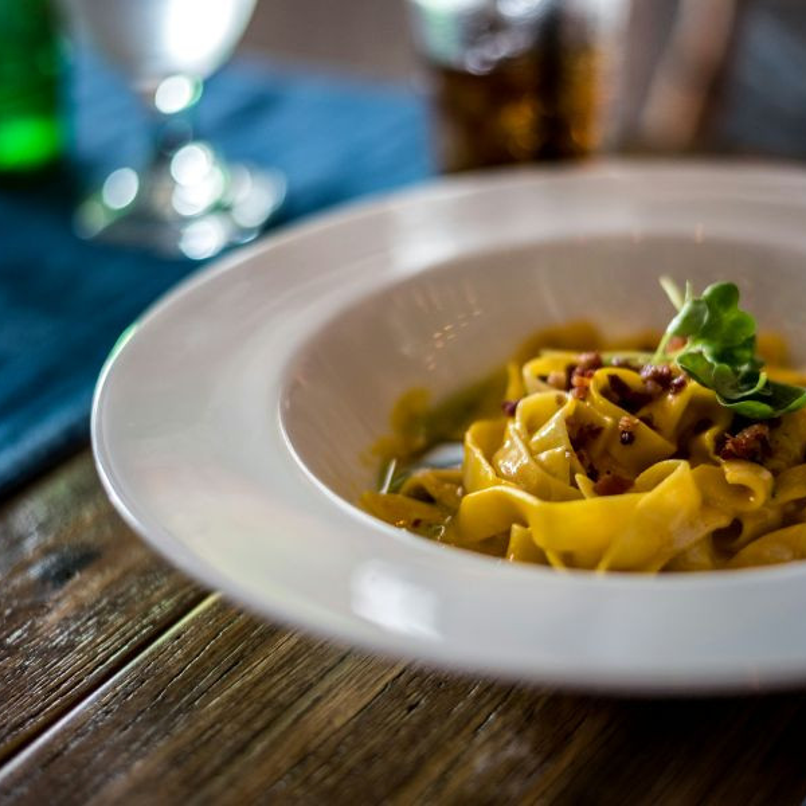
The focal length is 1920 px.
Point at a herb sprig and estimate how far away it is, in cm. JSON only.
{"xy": [724, 352], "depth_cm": 49.3}
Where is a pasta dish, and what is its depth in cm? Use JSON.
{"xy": [658, 453], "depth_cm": 49.8}
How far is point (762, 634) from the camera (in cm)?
39.7
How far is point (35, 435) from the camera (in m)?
0.568
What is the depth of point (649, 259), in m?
0.585
